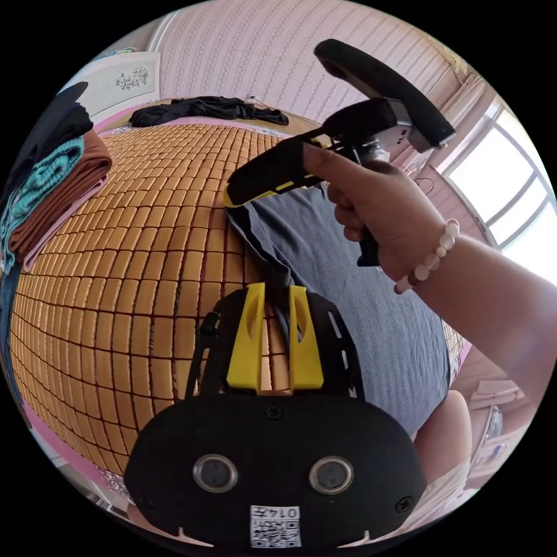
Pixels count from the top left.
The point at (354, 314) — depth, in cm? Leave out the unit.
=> 25.0
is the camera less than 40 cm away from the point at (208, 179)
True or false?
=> true
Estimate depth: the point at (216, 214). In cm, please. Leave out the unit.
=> 23.9
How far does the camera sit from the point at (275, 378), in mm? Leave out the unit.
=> 173
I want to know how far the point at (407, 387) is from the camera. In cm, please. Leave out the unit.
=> 22.6
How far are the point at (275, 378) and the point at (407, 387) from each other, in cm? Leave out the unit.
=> 28.4
